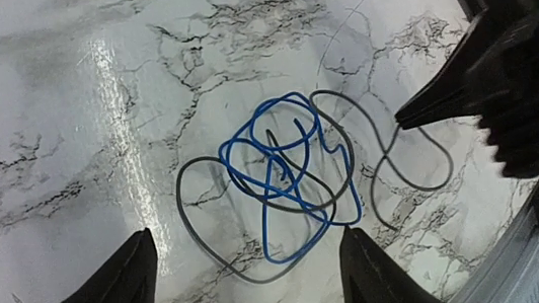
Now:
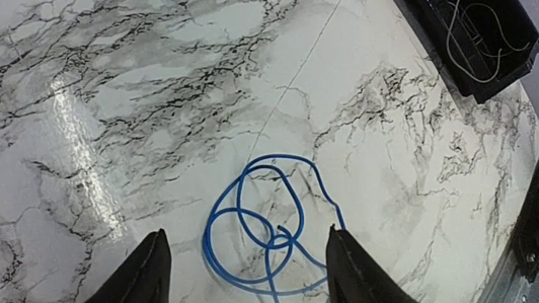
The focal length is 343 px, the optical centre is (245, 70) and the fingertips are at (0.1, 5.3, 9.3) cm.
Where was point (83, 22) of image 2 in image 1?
out of view
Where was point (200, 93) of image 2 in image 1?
[288, 0]
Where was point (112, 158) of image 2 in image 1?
[221, 33]
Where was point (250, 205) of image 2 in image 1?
[325, 87]
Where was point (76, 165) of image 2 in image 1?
[191, 33]
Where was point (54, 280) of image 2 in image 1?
[161, 121]
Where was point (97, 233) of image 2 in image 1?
[204, 87]
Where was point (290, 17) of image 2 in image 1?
out of view
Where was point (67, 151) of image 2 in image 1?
[184, 22]
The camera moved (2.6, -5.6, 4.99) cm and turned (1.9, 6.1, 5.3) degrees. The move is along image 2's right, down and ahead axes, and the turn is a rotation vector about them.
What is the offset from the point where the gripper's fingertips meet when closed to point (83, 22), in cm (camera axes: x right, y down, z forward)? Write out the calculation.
In image 1: out of view, so can't triangulate
Depth: about 17.8 cm
Right of the camera: about -9.2 cm
Down from the camera: about -2.7 cm
From the fingertips = (right, down, depth) - fingertips = (-9.2, -2.7, 17.8) - (0.1, 5.3, 9.3) = (-9.3, -8.0, 8.5) cm
Between the fingers? no
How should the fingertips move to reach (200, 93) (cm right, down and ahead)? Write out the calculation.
In image 1: (288, 0)
Lens distortion: small
Without the rotation = (288, 0) rotated by (-1.9, -6.1, -5.3) degrees = (245, 10)
Disparity in y = 10 - 93 = -83 px
Pixels from centre = 10 - 70 = -60 px
Depth = (focal length * move down - pixels from centre * move ahead) / disparity = (343 * (-5.6) - (-60) * 4.99) / (-83) = (-1920.8 - (-299.4)) / (-83) = -1621.4 / (-83) = 19.5 cm
Right of the camera = (x - centre x) * depth / focal length = (200 - 245) * 19.5 / 343 = -2.6 cm
Down from the camera = (y - centre y) * depth / focal length = (93 - 70) * 19.5 / 343 = 1.3 cm
From the fingertips = (right, down, depth) - fingertips = (-2.6, 1.3, 19.5) - (0.1, 5.3, 9.3) = (-2.7, -4.0, 10.2) cm
Between the fingers? no
